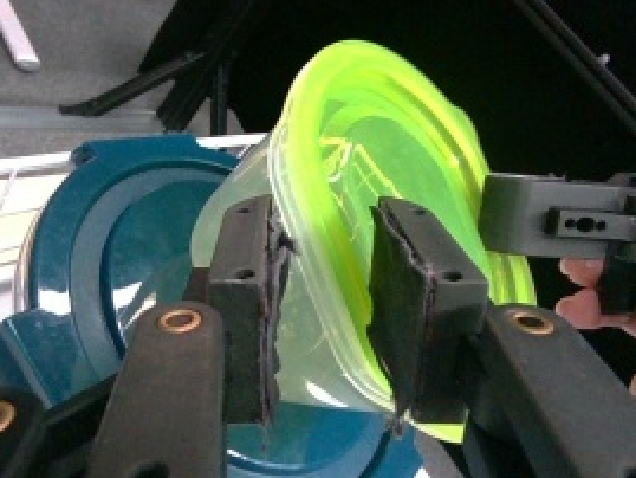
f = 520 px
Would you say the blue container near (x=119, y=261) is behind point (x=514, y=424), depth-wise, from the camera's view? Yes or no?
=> Yes.
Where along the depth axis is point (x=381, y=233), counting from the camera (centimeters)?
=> Somewhere near 10.1 centimeters.
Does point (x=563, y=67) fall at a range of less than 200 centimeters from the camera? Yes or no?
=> Yes.
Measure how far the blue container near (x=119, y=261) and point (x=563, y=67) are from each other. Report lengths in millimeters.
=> That's roughly 1120 millimeters.
